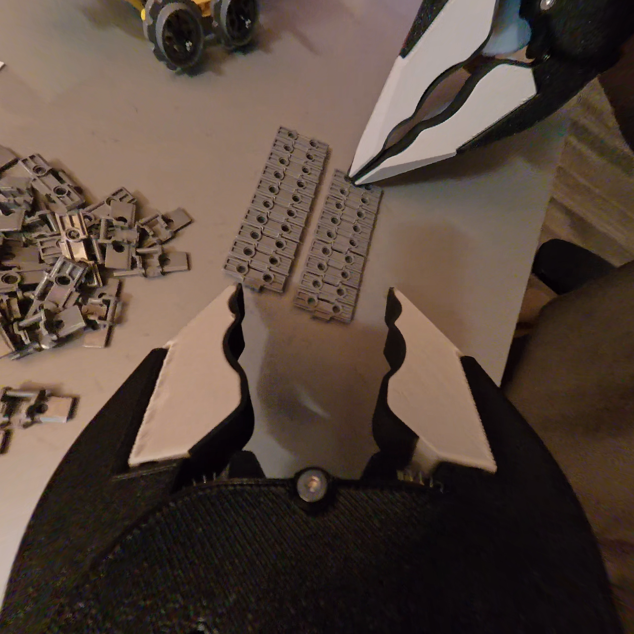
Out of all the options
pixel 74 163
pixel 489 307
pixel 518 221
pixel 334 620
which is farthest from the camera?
pixel 518 221

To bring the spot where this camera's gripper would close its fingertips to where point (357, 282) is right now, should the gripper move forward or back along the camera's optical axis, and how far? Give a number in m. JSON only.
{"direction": "forward", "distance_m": 0.029}

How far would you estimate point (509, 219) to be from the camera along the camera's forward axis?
8.94 inches

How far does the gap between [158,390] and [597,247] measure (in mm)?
1974

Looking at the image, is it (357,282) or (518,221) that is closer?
(357,282)

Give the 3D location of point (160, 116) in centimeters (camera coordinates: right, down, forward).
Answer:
(-10.5, -13.4, 17.8)

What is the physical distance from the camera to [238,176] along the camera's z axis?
0.181 m

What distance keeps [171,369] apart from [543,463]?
3.95 inches

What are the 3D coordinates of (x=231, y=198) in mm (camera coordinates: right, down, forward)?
(-56, -78, 176)

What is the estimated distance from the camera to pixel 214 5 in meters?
0.172

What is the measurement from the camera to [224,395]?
7.5 cm

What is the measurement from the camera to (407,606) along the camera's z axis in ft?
0.127

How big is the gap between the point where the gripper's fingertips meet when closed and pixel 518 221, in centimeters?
20.2

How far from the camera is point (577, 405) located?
0.592ft

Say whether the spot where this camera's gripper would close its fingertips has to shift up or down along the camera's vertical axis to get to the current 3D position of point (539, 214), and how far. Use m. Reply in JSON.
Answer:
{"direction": "up", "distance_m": 0.076}

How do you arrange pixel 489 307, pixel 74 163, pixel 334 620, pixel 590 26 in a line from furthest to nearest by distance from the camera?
pixel 489 307
pixel 74 163
pixel 590 26
pixel 334 620

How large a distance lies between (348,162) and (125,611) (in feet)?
0.776

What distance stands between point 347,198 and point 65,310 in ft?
0.593

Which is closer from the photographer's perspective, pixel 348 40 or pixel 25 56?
pixel 25 56

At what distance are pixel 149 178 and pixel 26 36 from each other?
122mm

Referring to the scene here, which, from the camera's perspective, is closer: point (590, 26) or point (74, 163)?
point (590, 26)

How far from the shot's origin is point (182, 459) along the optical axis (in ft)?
0.198

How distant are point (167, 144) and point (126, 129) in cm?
2.5

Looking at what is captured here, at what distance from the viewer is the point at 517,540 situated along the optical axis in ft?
0.156

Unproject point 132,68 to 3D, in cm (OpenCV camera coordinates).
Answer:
(-12.6, -16.9, 18.2)

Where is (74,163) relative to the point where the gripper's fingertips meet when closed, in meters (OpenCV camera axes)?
(-0.144, -0.077, 0.006)

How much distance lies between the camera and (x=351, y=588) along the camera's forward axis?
1.58 inches
